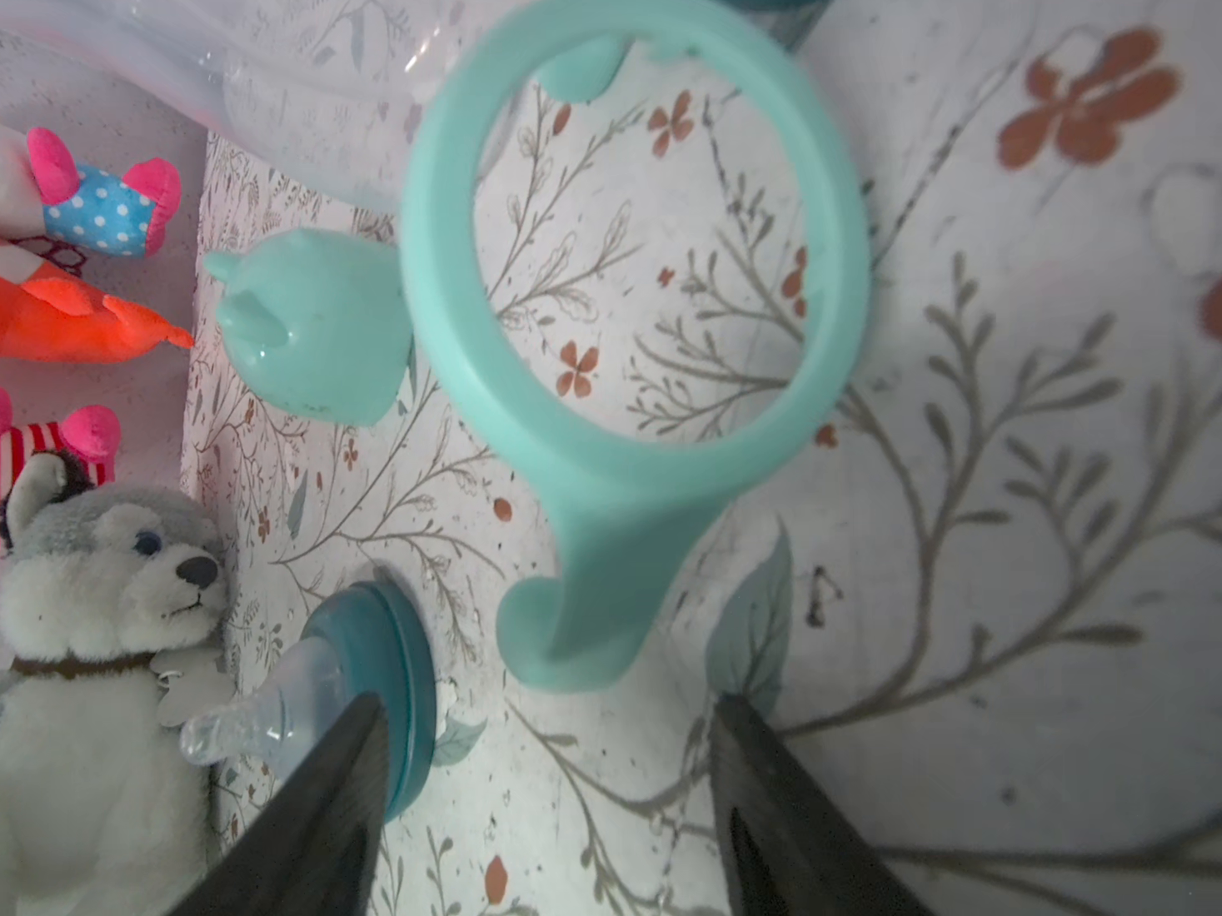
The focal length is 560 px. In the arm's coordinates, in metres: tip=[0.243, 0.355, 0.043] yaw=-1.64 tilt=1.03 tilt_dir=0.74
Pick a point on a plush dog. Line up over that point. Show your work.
Plush dog: at (52, 823)
Going straight down, the gripper lands at: (552, 731)
Error right in the image: about -0.299 m
Error up in the image: about -0.103 m
Image right, in the arm's axes = (cos(yaw), sin(yaw)) = (cos(-1.64), sin(-1.64)) = (-0.069, -0.998)
Image up, in the arm's axes = (-sin(yaw), cos(yaw)) = (0.998, -0.069)
Move = error right * image right + error up * image up = -0.299 * (-0.069, -0.998) + (-0.103) * (0.998, -0.069) = (-0.082, 0.306) m
New position = tip + move = (0.243, 0.355) + (-0.082, 0.306) = (0.161, 0.661) m
Length of the move = sqrt((-0.082)^2 + 0.306^2) = 0.317 m
Lined up before moving (within 0.02 m)? 0.317 >= 0.02, so no
